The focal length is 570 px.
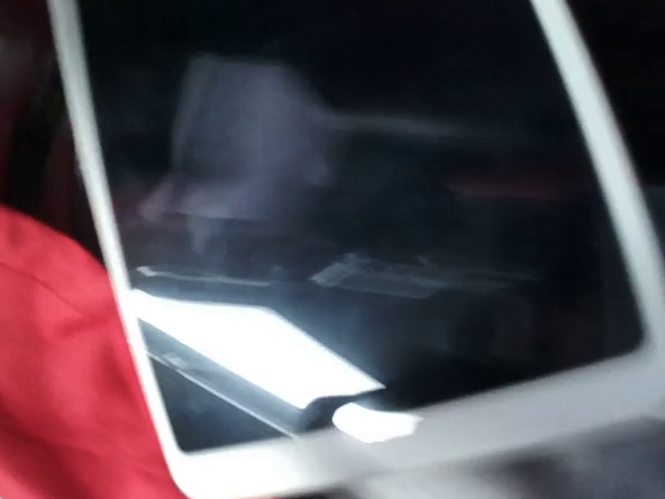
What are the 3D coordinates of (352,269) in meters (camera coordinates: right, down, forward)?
(0.004, 0.004, 0.116)

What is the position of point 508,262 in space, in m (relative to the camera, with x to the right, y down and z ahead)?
(0.033, 0.002, 0.105)

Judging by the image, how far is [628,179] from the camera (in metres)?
0.098

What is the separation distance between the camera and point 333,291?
118 millimetres

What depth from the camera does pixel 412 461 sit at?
112 millimetres

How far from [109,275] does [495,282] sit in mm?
99

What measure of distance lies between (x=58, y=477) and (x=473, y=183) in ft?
0.440

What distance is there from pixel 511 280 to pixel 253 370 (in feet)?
0.194

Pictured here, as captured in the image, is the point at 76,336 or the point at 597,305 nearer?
the point at 597,305

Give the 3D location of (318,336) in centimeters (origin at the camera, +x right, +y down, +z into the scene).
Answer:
(-0.3, 1.8, 11.9)

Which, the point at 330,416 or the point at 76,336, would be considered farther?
the point at 76,336

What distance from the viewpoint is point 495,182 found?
10.5 centimetres

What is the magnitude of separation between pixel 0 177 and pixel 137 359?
0.077 metres

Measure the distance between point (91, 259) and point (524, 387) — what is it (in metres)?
0.112

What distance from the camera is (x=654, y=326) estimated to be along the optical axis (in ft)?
0.311

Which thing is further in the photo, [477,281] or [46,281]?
[46,281]

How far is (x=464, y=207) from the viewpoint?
0.353 feet

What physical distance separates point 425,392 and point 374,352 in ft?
0.043

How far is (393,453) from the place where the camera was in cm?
11.3

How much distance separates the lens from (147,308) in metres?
0.136

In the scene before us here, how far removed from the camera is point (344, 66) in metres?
0.116
